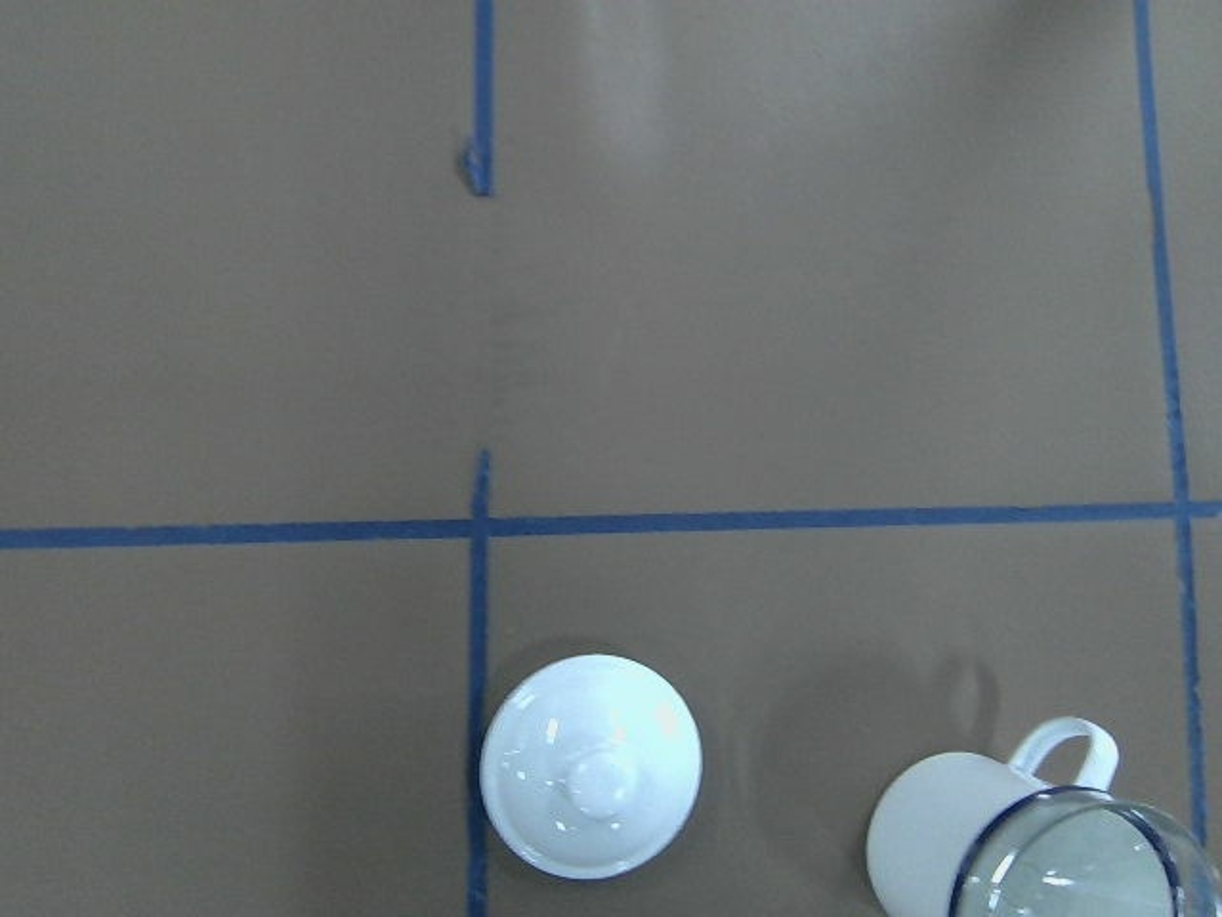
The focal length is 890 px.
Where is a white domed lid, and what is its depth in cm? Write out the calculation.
Location: (592, 749)
Edge pixels: (590, 656), (590, 877)
Size in pixels = 877 - 656 = 221 px
Real size ≈ 10.3 cm
Depth = focal length × real size / size in pixels = 890 × 10.3 / 221 = 41.5 cm
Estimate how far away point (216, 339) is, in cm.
44.0
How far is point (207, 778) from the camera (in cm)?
42.3
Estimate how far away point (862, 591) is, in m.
0.475
